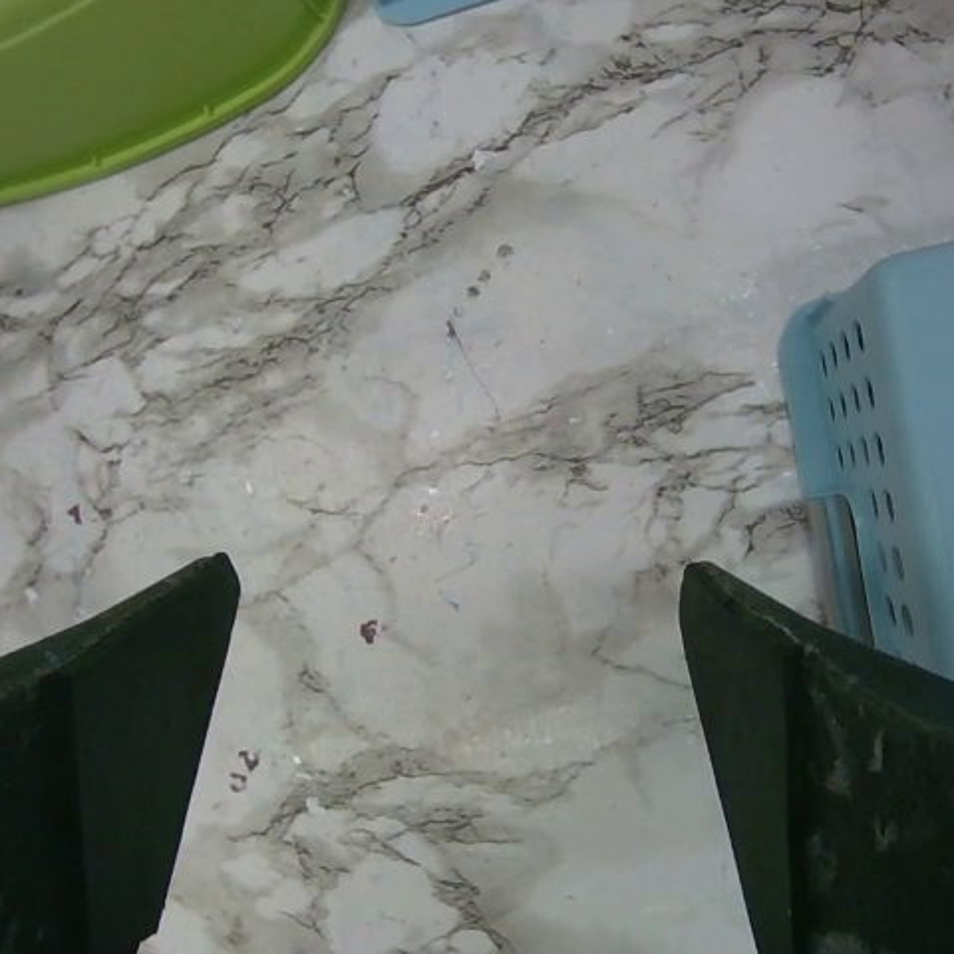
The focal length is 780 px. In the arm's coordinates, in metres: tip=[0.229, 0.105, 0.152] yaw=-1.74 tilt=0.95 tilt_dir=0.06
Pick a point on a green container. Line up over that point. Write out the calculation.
Green container: at (60, 80)
Where the gripper would land: (588, 552)
Error right in the image ≈ -0.190 m
Error up in the image ≈ 0.183 m
Image right, in the arm's axes = (cos(yaw), sin(yaw)) = (cos(-1.74), sin(-1.74)) = (-0.168, -0.986)
Image up, in the arm's axes = (-sin(yaw), cos(yaw)) = (0.986, -0.168)
Move = error right * image right + error up * image up = -0.190 * (-0.168, -0.986) + 0.183 * (0.986, -0.168) = (0.212, 0.157) m
Goal = tip + move = (0.229, 0.105) + (0.212, 0.157) = (0.441, 0.262) m
Length of the move = sqrt(0.212^2 + 0.157^2) = 0.264 m
Already lined up (within 0.02 m)? 0.264 >= 0.02, so no
